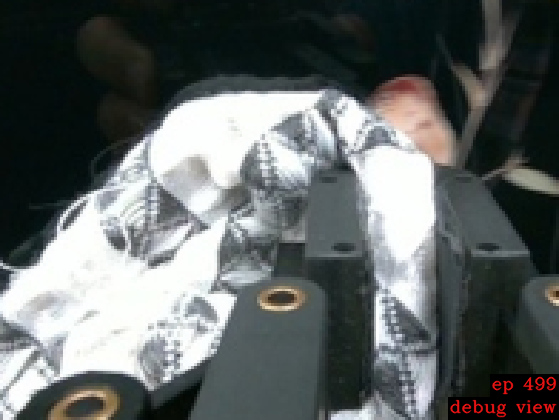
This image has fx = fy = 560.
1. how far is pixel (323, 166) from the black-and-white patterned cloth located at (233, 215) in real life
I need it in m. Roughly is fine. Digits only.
0.02
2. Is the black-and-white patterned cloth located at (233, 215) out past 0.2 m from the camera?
nope
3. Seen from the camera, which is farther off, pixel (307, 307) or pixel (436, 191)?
pixel (436, 191)
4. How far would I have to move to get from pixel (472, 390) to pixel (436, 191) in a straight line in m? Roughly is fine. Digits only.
0.04
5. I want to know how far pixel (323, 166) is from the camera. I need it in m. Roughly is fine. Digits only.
0.10
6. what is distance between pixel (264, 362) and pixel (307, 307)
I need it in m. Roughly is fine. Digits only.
0.01
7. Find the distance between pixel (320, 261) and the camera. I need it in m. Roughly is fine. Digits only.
0.08
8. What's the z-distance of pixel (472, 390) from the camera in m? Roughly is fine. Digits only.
0.08
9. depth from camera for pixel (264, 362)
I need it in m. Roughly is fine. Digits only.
0.06
